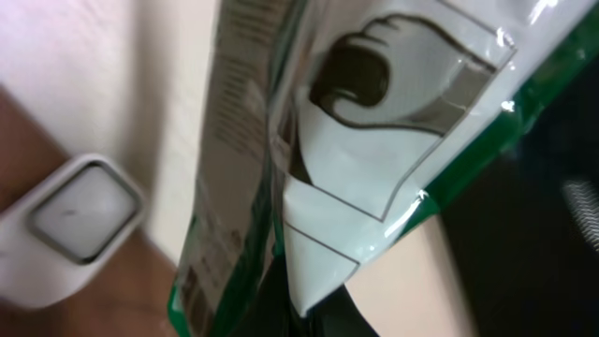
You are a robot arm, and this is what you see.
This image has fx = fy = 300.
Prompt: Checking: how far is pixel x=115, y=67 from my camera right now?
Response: 0.305 m

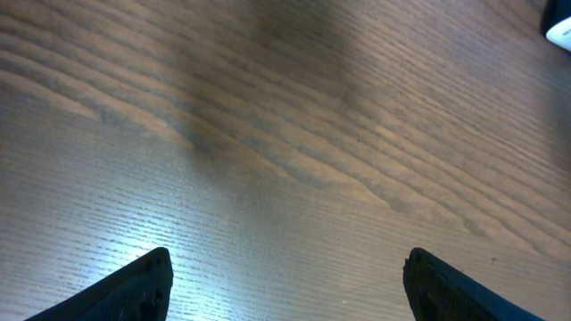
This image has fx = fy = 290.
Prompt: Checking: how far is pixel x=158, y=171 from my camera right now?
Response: 0.192 m

